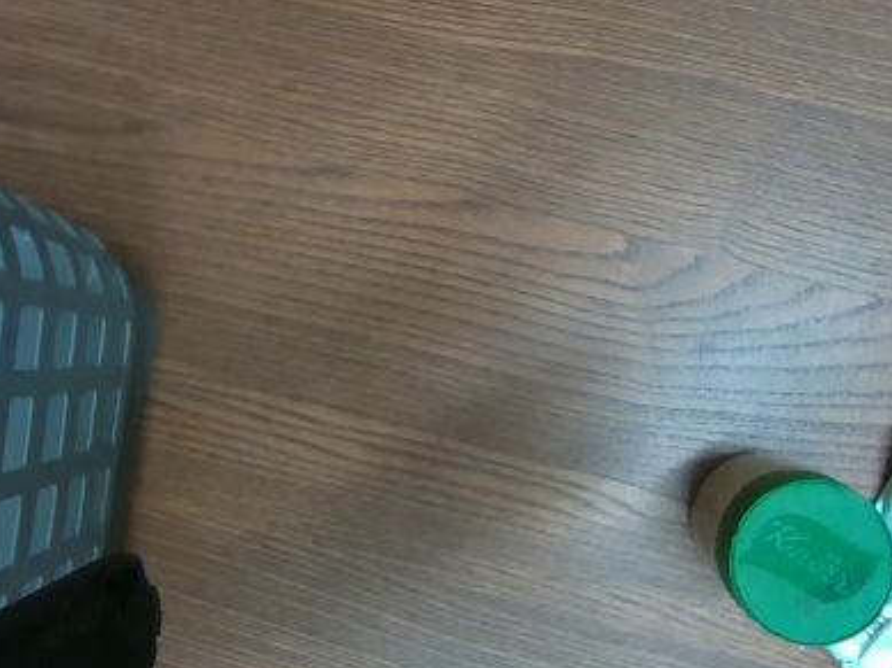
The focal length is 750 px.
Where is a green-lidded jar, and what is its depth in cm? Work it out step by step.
Position in the image: (794, 540)
Opposite edges: (755, 619), (827, 475)
Size in pixels = √((827 - 755)² + (619 - 475)²) = 161 px
True size ≈ 6.3 cm
Distance = focal length · true size / size in pixels = 750 · 6.3 / 161 = 29.3 cm
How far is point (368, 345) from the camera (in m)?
0.385
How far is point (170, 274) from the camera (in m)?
0.390
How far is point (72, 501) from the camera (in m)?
0.312
